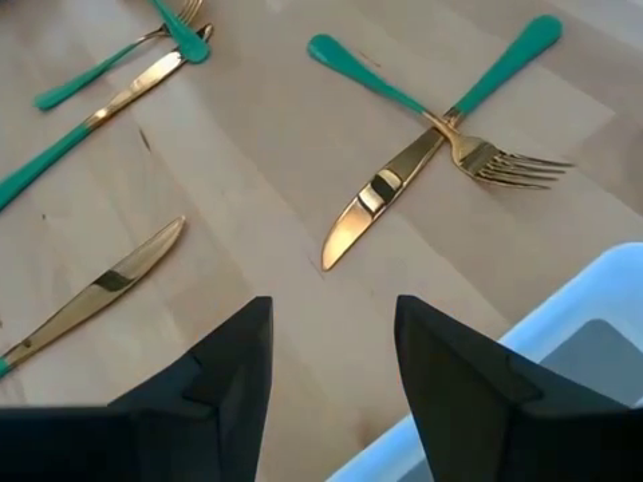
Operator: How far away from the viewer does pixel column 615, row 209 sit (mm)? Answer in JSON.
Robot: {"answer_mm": 241}
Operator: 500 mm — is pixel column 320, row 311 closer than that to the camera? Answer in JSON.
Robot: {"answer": true}
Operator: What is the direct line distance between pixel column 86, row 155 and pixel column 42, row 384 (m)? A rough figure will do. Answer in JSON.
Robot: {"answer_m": 0.16}
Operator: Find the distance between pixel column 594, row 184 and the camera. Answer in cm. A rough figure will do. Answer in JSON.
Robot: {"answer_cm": 25}
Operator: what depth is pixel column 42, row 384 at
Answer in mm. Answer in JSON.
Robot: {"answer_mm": 240}
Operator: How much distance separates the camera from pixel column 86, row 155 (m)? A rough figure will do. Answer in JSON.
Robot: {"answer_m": 0.31}
